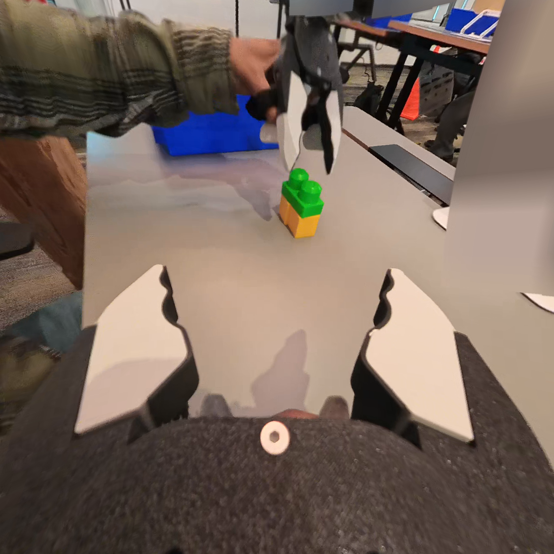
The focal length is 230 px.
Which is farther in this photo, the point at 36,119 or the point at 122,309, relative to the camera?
the point at 36,119

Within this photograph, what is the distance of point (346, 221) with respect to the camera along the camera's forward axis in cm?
38.5

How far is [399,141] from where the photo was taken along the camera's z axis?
623 mm

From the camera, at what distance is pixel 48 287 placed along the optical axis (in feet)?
3.445

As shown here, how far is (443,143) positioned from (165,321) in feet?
9.066

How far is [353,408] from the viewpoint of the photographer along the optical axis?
8.30 inches

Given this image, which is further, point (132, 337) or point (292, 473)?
point (132, 337)

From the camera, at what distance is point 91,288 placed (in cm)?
25.8

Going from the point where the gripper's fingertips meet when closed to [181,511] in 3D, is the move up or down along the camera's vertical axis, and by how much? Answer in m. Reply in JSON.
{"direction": "down", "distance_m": 0.049}

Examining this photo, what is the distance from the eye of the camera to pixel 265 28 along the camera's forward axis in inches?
149.80

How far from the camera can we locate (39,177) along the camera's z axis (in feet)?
1.886

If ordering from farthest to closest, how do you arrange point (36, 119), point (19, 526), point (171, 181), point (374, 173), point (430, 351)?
point (374, 173)
point (171, 181)
point (36, 119)
point (430, 351)
point (19, 526)

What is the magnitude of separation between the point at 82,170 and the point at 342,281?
2.764 feet

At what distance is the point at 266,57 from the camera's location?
0.272 m

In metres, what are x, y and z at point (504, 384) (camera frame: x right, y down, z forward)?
(0.236, 0.112, 0.242)

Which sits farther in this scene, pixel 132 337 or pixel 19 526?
pixel 132 337

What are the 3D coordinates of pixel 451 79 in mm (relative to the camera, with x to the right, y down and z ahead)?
(1589, -1799, 2114)

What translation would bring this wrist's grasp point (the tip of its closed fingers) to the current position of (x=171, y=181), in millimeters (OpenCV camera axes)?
(-181, -154, 255)

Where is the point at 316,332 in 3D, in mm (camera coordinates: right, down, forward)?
(43, 61, 256)

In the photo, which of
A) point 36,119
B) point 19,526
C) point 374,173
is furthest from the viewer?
point 374,173

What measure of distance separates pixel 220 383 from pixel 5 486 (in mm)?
178

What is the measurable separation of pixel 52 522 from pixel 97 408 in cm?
2.0

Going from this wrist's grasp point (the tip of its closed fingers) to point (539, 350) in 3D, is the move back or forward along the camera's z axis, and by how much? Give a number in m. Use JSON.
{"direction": "forward", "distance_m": 0.127}

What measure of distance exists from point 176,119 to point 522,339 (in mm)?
520

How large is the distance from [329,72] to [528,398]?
408 millimetres

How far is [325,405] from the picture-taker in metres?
0.211

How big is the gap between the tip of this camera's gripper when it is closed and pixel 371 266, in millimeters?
226
